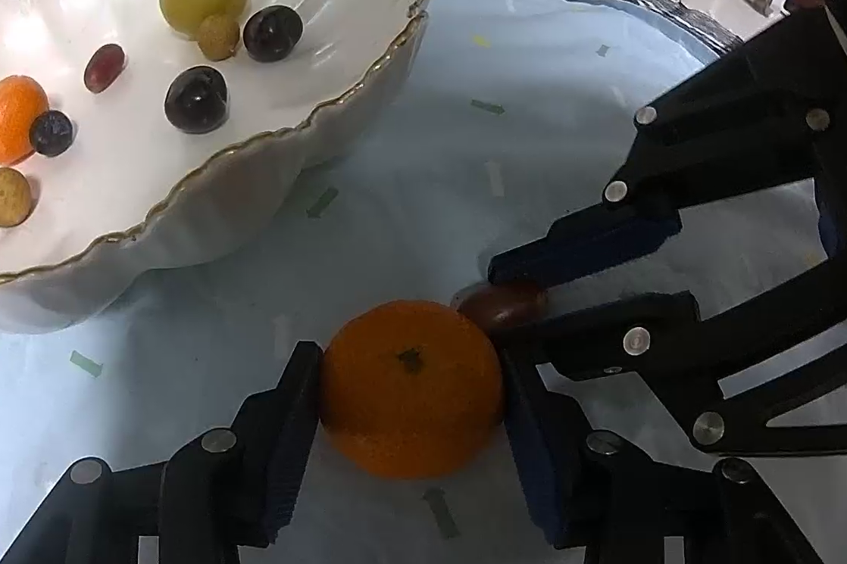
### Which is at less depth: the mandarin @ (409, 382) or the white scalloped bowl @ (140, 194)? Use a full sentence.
Looking at the mandarin @ (409, 382) and the white scalloped bowl @ (140, 194), the camera sits closer to the mandarin.

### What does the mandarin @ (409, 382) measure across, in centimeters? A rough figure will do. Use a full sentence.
The true width of the mandarin @ (409, 382) is 4cm.

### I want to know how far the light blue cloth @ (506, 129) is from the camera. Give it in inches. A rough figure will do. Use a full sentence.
The camera sees the light blue cloth @ (506, 129) at a depth of 8in.

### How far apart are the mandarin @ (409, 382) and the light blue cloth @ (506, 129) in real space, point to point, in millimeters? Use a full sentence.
Measured point to point, the mandarin @ (409, 382) and the light blue cloth @ (506, 129) are 130mm apart.

